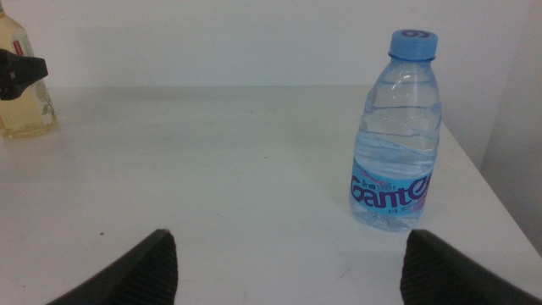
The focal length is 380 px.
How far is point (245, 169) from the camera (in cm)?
42.5
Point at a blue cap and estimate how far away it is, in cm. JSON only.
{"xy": [412, 47], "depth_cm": 26.0}
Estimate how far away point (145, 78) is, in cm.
63.6
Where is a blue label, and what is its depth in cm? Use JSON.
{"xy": [392, 197], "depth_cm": 31.3}
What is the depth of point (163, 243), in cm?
10.4
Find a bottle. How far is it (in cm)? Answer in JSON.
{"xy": [400, 122], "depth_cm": 28.6}
